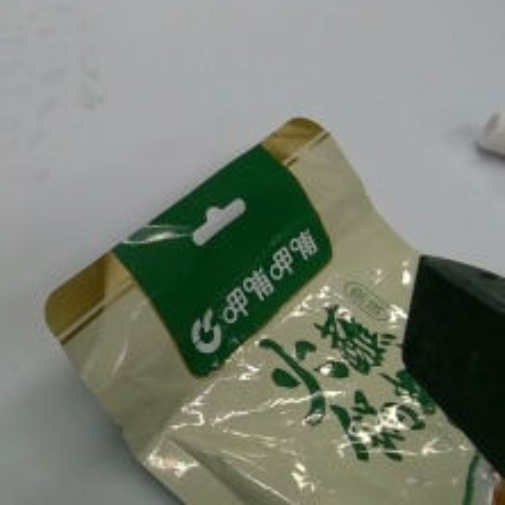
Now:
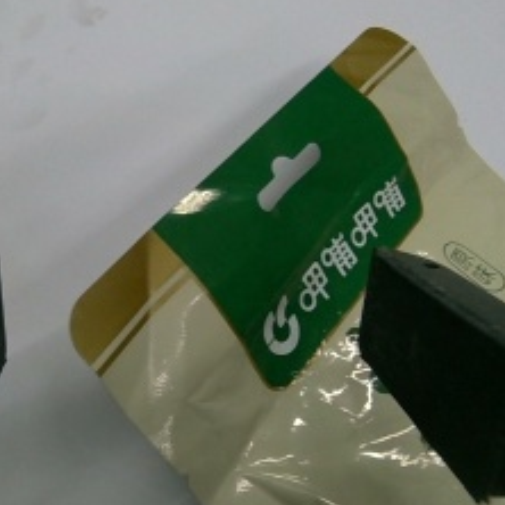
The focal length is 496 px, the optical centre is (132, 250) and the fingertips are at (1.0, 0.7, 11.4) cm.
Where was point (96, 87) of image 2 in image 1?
[91, 154]
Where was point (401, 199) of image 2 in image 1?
[314, 246]
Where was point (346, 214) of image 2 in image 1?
[266, 254]
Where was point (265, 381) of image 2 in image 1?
[190, 370]
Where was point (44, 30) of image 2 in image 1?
[56, 111]
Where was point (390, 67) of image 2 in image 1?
[308, 147]
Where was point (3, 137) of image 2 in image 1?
[17, 189]
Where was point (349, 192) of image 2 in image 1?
[268, 237]
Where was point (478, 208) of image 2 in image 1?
[378, 257]
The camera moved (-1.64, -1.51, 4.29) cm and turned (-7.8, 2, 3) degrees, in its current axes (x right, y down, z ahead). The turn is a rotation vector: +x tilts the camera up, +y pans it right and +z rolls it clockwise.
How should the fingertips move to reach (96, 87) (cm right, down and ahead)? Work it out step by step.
In image 1: (91, 154)
Lens distortion: small
With the camera's turn undone = (91, 154) rotated by (7.8, -2, -3) degrees = (65, 84)
Disparity in x = 65 - 96 = -31 px
Pixels from centre = 65 - 132 = -67 px
Depth = (focal length · move right - pixels from centre · move ahead) / disparity = (496 · (-1.64) - (-67) · 4.29) / (-31) = (-813.44 - (-287.43)) / (-31) = -526.01 / (-31) = 17.0 cm
Right of the camera = (x - centre x) · depth / focal length = (96 - 132) · 17.0 / 496 = -1.2 cm
Down from the camera = (y - centre y) · depth / focal length = (87 - 250) · 17.0 / 496 = -5.6 cm
From the fingertips = (right, down, depth) - fingertips = (-1.2, -5.6, 17.0) - (1.0, 0.7, 11.4) = (-2.2, -6.3, 5.6) cm
Between the fingers? no
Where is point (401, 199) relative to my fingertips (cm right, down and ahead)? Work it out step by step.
In image 1: (314, 246)
Lens distortion: small
With the camera's turn undone = (314, 246) rotated by (7.8, -2, -3) degrees = (294, 169)
Disparity in x = 294 - 401 = -107 px
Pixels from centre = 294 - 132 = 162 px
Depth = (focal length · move right - pixels from centre · move ahead) / disparity = (496 · (-1.64) - 162 · 4.29) / (-107) = (-813.44 - 694.98) / (-107) = -1508.42 / (-107) = 14.1 cm
Right of the camera = (x - centre x) · depth / focal length = (401 - 132) · 14.1 / 496 = 7.6 cm
Down from the camera = (y - centre y) · depth / focal length = (199 - 250) · 14.1 / 496 = -1.4 cm
From the fingertips = (right, down, depth) - fingertips = (7.6, -1.4, 14.1) - (1.0, 0.7, 11.4) = (6.6, -2.1, 2.7) cm
Between the fingers? no
